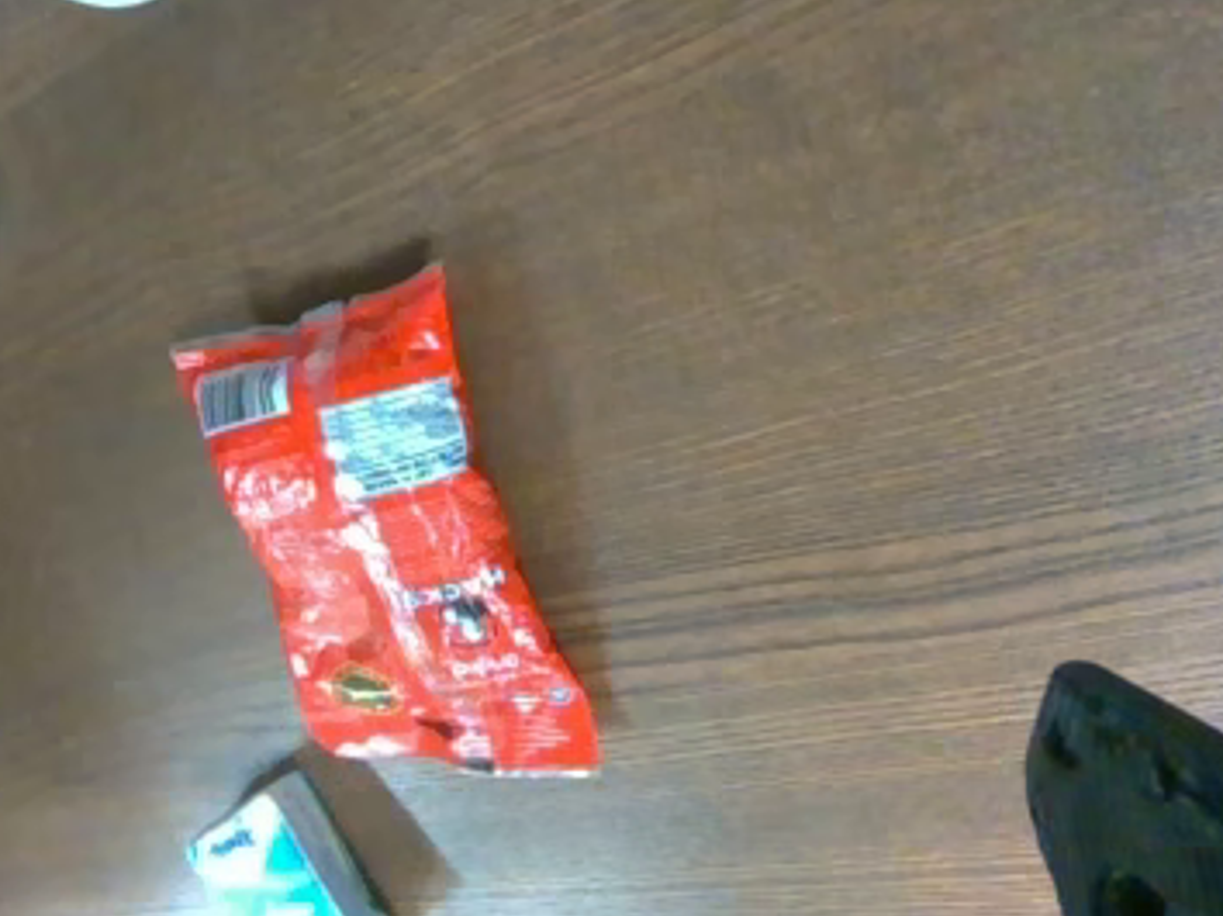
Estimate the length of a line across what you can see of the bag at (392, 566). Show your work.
Actual span ≈ 16.1 cm
Endpoints: (307, 317), (461, 765)
Span in pixels = sqrt((461 - 307)^2 + (765 - 317)^2) = 474 px
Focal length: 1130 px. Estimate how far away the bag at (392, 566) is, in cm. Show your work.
Distance from the camera = focal length * actual span / span in pixels = 1130 * 16.1 / 474 = 38.4 cm
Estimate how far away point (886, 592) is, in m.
0.319
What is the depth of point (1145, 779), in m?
0.078
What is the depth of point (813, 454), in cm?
32.2
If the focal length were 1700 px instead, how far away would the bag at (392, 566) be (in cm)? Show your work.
Distance from the camera = focal length * actual span / span in pixels = 1700 * 16.1 / 474 = 57.7 cm
